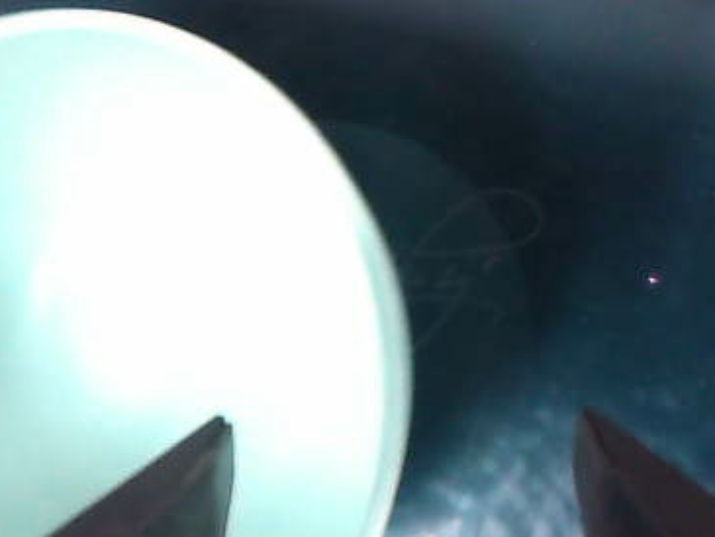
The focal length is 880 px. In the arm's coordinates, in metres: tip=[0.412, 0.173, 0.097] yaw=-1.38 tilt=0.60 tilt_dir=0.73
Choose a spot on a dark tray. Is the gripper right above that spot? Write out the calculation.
Dark tray: at (678, 169)
Where the gripper would land: (493, 415)
Gap right in the image: about 0.036 m
Gap up in the image: about 0.047 m
Image right, in the arm's axes = (cos(yaw), sin(yaw)) = (cos(-1.38), sin(-1.38)) = (0.190, -0.982)
Image up, in the arm's axes = (-sin(yaw), cos(yaw)) = (0.982, 0.190)
Move = gap right * image right + gap up * image up = 0.036 * (0.190, -0.982) + 0.047 * (0.982, 0.190) = (0.053, -0.026) m
Target = tip + move = (0.412, 0.173) + (0.053, -0.026) = (0.465, 0.147) m
Distance to move = sqrt(0.053^2 + (-0.026)^2) = 0.059 m
Lined up (within 0.02 m)? 0.059 >= 0.02, so no
